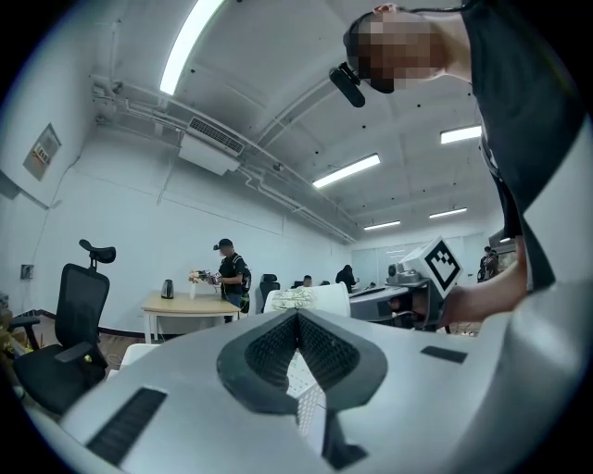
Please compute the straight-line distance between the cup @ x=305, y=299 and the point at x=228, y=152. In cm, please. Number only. 246.6
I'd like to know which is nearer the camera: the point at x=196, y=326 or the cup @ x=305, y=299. cup @ x=305, y=299
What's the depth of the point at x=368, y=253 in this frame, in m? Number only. 5.384
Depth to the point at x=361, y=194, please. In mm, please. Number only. 4148
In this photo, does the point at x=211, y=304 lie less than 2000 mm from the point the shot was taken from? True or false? true
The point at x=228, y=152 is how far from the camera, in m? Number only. 1.867
